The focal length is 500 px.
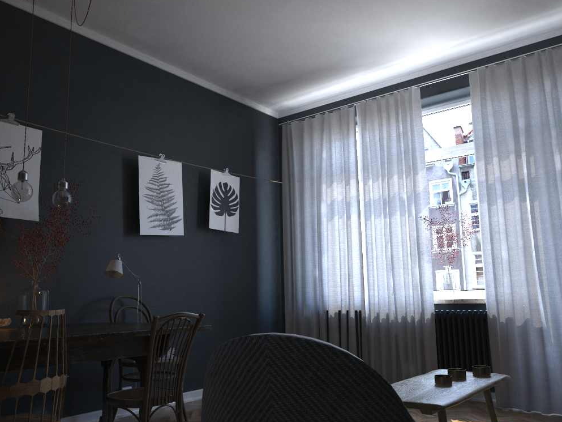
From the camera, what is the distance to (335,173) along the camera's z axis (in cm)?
515

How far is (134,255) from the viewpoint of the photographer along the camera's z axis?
13.5 ft

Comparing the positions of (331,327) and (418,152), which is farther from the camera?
(331,327)

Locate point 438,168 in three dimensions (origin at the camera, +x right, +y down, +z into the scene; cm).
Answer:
(152, -41, 484)

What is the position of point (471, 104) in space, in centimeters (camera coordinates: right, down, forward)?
(164, -91, 434)

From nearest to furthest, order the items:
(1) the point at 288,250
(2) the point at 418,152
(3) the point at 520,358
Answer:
(3) the point at 520,358
(2) the point at 418,152
(1) the point at 288,250

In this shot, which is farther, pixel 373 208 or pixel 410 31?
pixel 373 208

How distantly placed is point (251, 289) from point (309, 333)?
749 mm

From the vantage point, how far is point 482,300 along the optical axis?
165 inches

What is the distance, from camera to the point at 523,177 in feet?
13.0

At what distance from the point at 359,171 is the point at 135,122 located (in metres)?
2.14

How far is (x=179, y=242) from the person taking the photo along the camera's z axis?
4498 mm

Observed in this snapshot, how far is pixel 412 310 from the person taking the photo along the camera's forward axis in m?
4.41

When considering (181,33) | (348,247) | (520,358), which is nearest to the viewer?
(520,358)

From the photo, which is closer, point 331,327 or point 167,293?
point 167,293

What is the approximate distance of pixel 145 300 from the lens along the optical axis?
414 centimetres

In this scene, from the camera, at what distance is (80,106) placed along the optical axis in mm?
3879

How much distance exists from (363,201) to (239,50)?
5.92 ft

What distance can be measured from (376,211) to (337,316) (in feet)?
3.63

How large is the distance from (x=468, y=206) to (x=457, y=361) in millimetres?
1398

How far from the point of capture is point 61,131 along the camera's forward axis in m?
3.72

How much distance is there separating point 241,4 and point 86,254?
2.18 metres

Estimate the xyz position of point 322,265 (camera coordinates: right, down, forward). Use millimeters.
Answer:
(425, 558, 5093)
